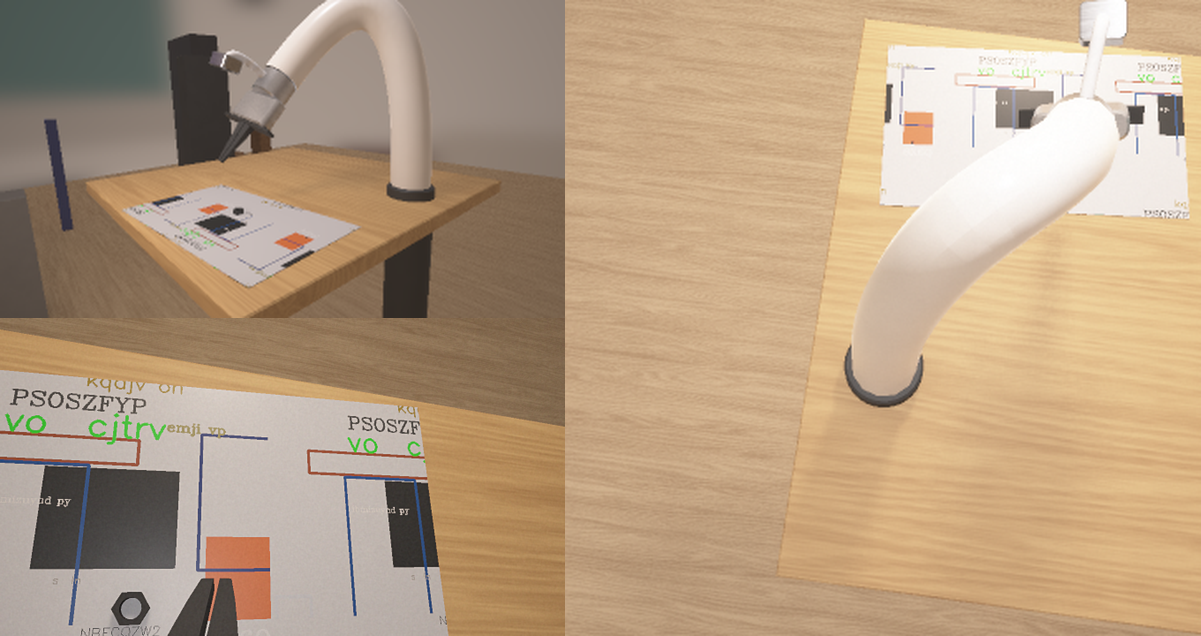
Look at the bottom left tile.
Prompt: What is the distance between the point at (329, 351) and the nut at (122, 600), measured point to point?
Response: approx 122.3 cm

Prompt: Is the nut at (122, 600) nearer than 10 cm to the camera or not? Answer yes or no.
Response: No.

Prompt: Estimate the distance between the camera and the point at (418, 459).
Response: About 29.0 cm from the camera.

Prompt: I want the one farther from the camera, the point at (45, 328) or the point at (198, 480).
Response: Looks like the point at (45, 328).

